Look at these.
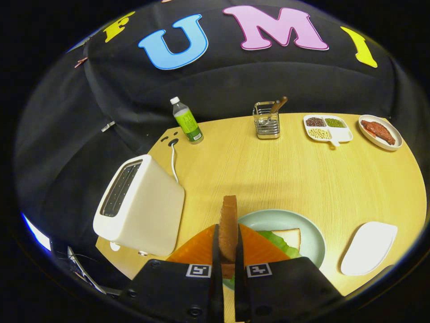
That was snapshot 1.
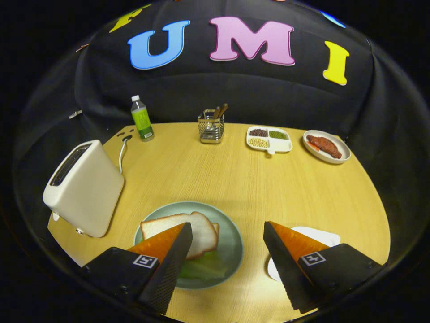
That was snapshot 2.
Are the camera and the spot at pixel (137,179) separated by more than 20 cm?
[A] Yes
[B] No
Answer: A
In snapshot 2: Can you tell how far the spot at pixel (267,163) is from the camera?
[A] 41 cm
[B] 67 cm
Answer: A
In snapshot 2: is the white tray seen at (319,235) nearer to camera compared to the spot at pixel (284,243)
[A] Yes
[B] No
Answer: B
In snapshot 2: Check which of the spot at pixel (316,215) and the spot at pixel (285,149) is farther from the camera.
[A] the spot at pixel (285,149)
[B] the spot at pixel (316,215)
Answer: A
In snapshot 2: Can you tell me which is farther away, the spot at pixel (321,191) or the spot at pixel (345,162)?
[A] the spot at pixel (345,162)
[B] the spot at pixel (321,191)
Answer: A
